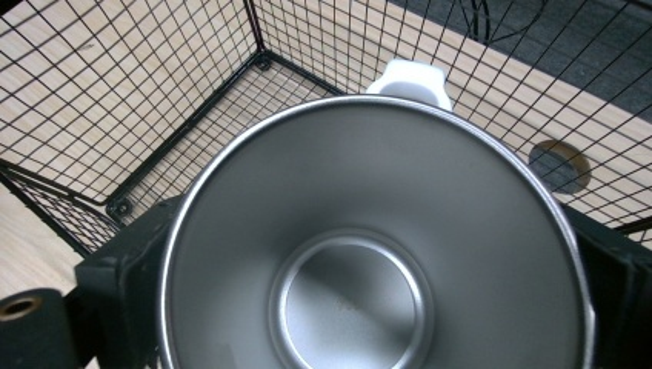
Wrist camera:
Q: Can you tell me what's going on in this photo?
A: A round, silvery-grey metal container with a white tab on its rim is seen from above between dark gripper parts, with a black wire basket and a light wooden surface behind it.
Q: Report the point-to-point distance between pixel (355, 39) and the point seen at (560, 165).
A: Estimated: 8.4 inches.
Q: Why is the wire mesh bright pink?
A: The wire mesh is actually black, not pink.
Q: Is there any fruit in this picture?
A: No, there isn't any fruit in view.
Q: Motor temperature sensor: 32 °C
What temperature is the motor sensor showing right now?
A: 32 °C
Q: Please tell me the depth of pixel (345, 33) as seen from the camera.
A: Estimated at 13.1 inches.
